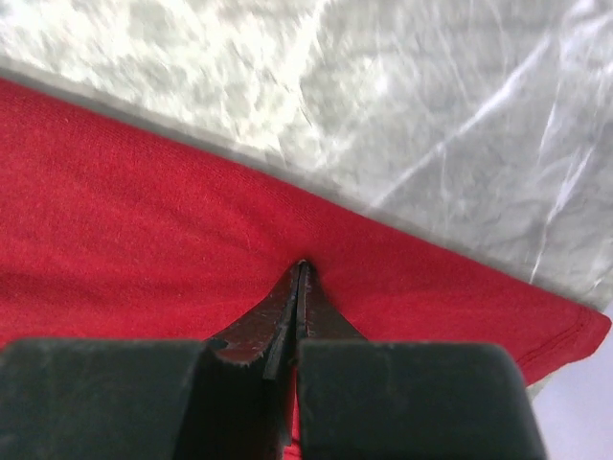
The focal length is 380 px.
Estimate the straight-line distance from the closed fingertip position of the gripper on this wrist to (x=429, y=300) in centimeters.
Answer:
5.8

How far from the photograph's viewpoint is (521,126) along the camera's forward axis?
0.417 feet

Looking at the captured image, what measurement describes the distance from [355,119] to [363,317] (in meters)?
0.088

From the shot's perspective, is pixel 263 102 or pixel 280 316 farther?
pixel 263 102

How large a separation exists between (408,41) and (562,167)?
0.078 m

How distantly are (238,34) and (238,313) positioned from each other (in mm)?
106

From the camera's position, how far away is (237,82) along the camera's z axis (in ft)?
0.360

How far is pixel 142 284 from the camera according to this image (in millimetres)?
146

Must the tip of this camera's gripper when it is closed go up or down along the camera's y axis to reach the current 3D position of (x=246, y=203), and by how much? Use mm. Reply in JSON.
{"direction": "up", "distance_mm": 27}

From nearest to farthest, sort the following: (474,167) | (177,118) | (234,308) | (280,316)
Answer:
(280,316), (177,118), (474,167), (234,308)

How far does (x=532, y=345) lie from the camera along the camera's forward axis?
0.623ft

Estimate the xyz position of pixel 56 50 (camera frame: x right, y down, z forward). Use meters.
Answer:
(-0.069, -0.048, 0.100)

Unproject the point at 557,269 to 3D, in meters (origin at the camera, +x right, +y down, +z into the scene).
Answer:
(0.110, 0.019, 0.168)

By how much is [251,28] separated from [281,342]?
8.3 cm

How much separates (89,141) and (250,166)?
48mm

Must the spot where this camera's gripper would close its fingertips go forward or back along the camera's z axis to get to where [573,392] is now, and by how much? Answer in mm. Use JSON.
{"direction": "forward", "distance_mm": 71}

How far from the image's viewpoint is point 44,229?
12.8 centimetres

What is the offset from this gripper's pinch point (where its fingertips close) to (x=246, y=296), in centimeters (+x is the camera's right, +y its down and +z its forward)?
(-2.2, 0.9, 0.5)

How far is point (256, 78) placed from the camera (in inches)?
4.31

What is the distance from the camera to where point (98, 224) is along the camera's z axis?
129 millimetres

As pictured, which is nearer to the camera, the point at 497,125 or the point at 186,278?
the point at 497,125

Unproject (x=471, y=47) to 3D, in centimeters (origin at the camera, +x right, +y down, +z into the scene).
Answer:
(4.7, -5.4, 11.1)

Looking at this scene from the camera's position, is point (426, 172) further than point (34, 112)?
Yes

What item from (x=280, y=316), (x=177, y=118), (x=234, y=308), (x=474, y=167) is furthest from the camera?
(x=234, y=308)

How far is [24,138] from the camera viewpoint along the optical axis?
0.358ft

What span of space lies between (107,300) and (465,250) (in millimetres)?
146

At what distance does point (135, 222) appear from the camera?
5.11 inches
